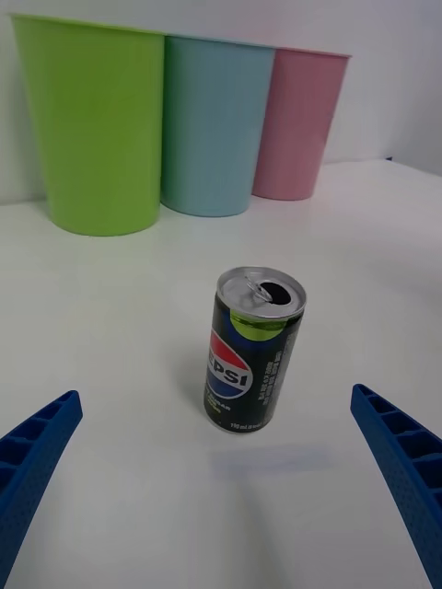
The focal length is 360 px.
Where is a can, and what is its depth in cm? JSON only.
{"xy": [255, 326], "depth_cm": 19.2}
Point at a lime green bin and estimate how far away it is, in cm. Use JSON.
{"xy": [96, 111], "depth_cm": 37.9}
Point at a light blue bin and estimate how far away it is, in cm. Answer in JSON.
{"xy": [214, 107], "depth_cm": 45.6}
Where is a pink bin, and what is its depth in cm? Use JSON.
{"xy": [303, 97], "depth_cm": 54.0}
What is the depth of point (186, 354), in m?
0.30
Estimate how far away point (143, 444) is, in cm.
23.1
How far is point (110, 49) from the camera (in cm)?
35.0
